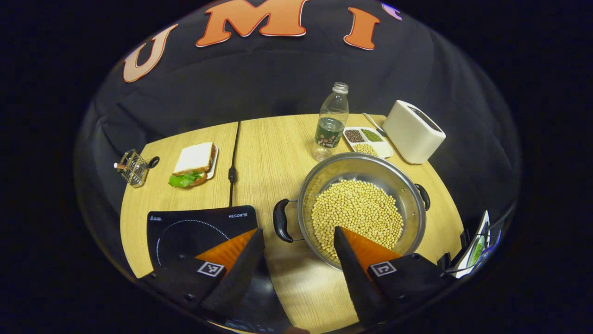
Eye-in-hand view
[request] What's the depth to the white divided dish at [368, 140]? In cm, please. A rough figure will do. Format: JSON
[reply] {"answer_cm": 43}
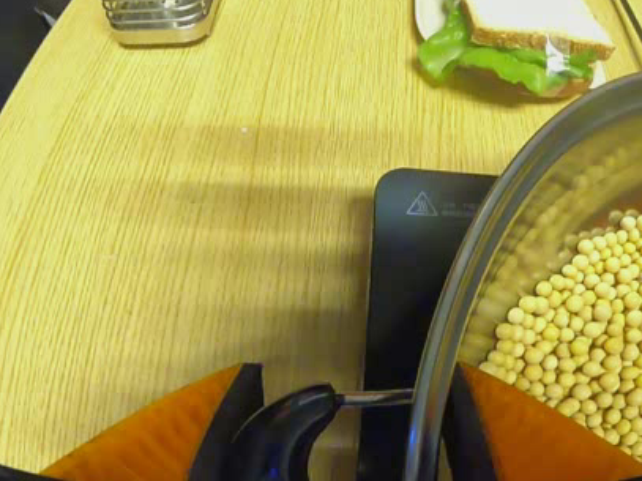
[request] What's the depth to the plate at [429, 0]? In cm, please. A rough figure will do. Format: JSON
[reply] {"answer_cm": 38}
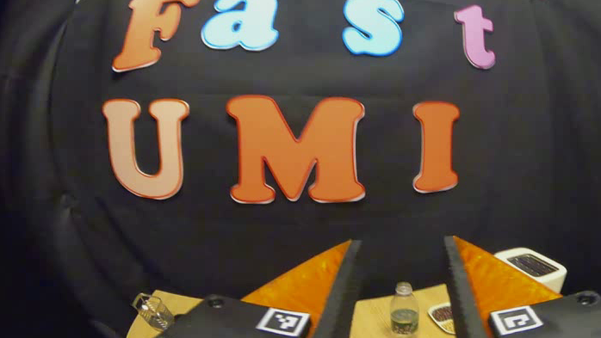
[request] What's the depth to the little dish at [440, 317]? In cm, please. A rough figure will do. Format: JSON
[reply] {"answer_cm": 53}
